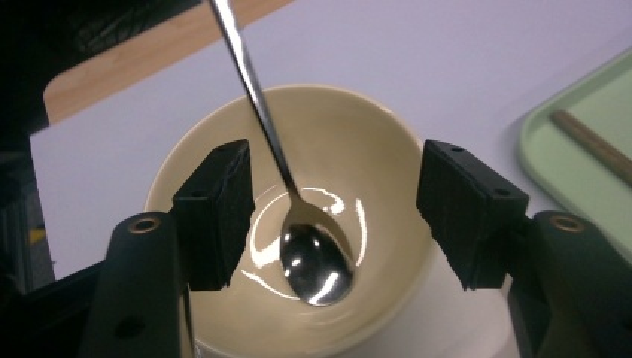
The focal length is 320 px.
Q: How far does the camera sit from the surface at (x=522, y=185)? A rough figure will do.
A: 19 centimetres
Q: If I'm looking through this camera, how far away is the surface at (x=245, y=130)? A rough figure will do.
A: 17 centimetres
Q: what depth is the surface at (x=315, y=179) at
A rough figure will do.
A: 19 centimetres
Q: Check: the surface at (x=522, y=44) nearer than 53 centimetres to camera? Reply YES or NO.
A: YES
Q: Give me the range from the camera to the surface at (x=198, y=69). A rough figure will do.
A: 28 centimetres
